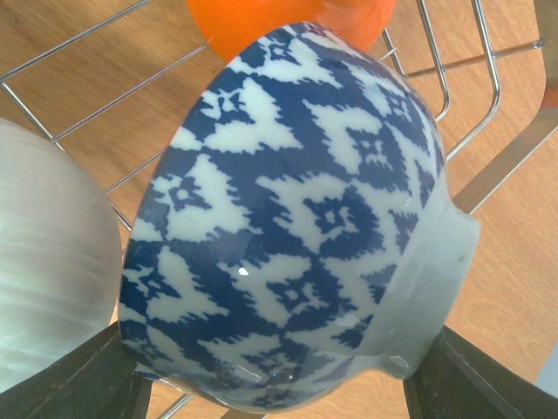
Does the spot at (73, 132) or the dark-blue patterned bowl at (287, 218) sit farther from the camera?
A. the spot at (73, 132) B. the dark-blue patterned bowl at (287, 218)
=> A
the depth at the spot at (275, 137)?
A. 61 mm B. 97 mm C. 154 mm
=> A
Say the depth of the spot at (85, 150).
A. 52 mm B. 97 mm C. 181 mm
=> C
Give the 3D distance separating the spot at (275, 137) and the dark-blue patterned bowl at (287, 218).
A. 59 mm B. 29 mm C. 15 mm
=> C
